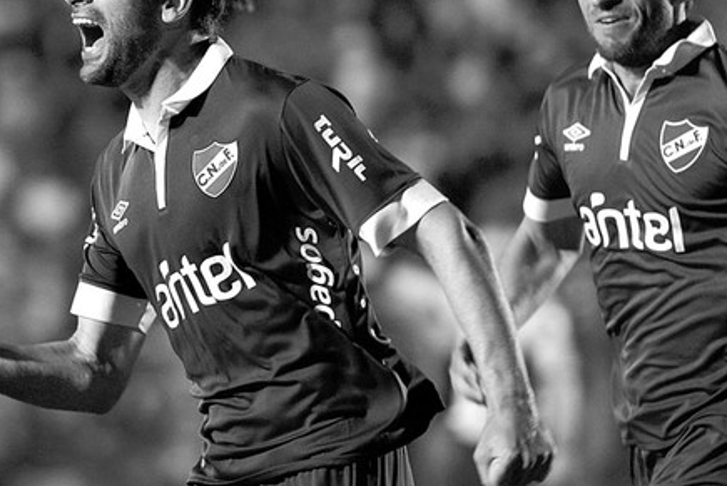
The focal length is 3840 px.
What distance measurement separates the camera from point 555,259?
389 inches

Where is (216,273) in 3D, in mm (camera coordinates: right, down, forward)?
(-285, 58, 7449)

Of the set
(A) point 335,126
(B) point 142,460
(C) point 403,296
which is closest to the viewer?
(A) point 335,126

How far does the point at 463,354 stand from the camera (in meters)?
8.80

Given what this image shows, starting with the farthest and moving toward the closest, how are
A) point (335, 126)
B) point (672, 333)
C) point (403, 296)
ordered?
point (403, 296) > point (672, 333) > point (335, 126)

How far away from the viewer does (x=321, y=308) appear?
24.2 feet

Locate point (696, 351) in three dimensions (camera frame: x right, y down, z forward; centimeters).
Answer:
(76, 25, 885)

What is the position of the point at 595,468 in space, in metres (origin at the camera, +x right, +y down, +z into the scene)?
(1.04, 1.01, 17.22)

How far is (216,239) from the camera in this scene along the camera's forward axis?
743cm

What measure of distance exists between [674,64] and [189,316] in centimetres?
189

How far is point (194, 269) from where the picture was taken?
751cm

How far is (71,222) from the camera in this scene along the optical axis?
835 inches

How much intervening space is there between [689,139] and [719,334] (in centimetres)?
46

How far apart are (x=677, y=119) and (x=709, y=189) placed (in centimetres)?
24

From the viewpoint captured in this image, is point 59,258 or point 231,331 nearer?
point 231,331

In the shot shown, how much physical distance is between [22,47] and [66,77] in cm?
52

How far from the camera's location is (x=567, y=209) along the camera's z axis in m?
9.76

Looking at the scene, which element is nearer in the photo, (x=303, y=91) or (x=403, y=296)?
(x=303, y=91)

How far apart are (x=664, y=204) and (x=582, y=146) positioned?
0.45 m

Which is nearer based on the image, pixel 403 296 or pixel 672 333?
pixel 672 333

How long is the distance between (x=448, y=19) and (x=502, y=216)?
4.37 m

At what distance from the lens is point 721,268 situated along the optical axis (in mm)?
8801

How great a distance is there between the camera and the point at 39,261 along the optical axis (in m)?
21.0
